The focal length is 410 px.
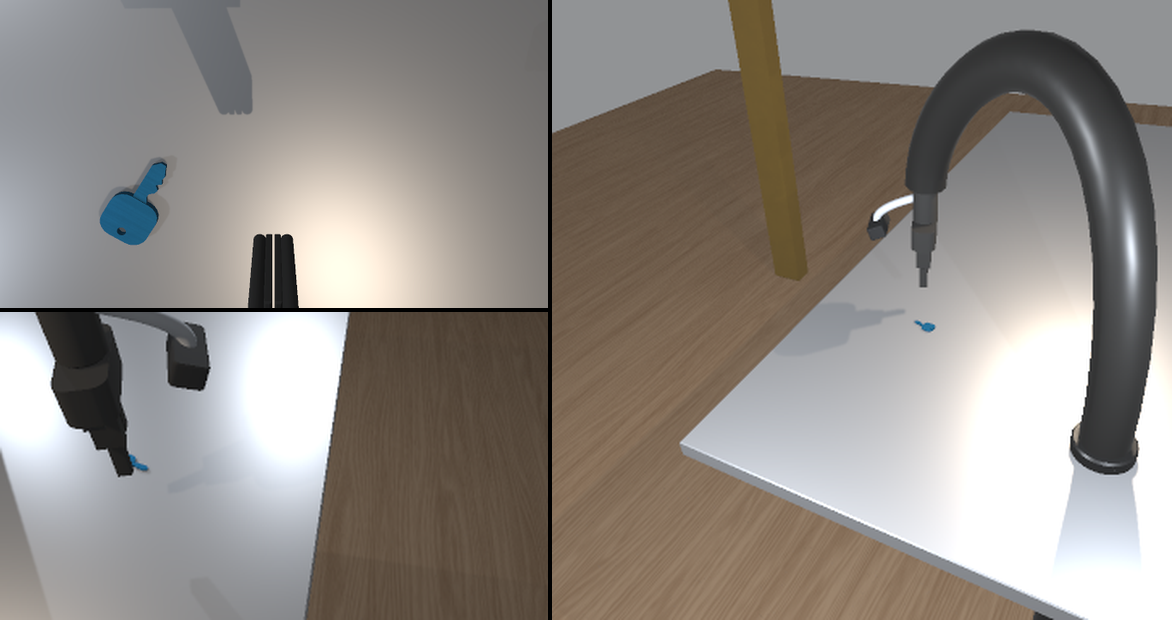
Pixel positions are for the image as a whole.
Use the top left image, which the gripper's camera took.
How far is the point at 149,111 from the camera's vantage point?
169 mm

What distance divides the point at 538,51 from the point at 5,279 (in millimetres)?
255

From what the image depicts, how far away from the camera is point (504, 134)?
174mm

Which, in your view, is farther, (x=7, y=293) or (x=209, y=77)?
(x=7, y=293)

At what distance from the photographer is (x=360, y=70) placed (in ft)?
0.540

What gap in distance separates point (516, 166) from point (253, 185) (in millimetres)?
115

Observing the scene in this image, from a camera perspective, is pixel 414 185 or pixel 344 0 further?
pixel 414 185

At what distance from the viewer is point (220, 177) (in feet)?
0.587

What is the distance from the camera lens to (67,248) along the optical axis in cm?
18.9

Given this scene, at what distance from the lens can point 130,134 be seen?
0.563 feet

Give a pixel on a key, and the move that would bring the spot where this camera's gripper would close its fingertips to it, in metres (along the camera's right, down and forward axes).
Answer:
(134,209), offset (-0.061, -0.008, 0.047)

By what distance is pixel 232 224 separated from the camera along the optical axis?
18.6 cm

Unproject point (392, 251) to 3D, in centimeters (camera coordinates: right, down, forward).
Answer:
(5.5, 4.6, 19.2)

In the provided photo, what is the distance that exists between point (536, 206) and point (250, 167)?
0.432ft

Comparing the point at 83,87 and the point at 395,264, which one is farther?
the point at 395,264

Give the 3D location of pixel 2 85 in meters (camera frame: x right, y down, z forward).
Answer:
(-0.109, -0.027, 0.164)

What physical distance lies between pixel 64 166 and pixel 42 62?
44 mm

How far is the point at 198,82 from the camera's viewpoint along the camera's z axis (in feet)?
0.541
